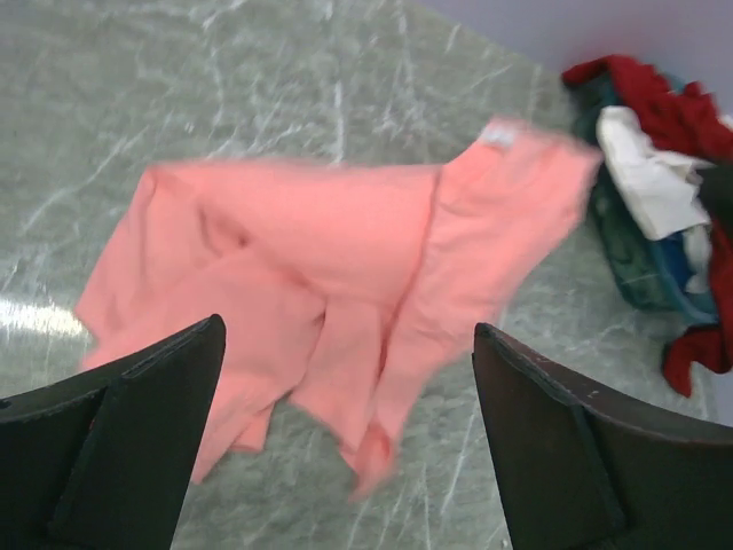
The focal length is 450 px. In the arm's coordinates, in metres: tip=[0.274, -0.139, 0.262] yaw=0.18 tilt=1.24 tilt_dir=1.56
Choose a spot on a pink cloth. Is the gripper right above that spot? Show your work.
Pink cloth: pixel (383, 304)
Going straight down, the gripper lands at: (210, 381)
Offset right in the image ≈ 0.131 m
Offset up in the image ≈ 0.071 m
Image right, in the arm's axes = (cos(yaw), sin(yaw)) = (cos(0.18), sin(0.18)) = (0.984, 0.179)
Image up, in the arm's axes = (-sin(yaw), cos(yaw)) = (-0.179, 0.984)
Move = offset right × image right + offset up × image up = 0.131 × (0.984, 0.179) + 0.071 × (-0.179, 0.984) = (0.116, 0.093) m
Goal = tip + move = (0.274, -0.139) + (0.116, 0.093) = (0.390, -0.046) m
Distance to move = √(0.116² + 0.093²) = 0.149 m
Lined up (within 0.02 m)? 0.149 ≥ 0.02, so no
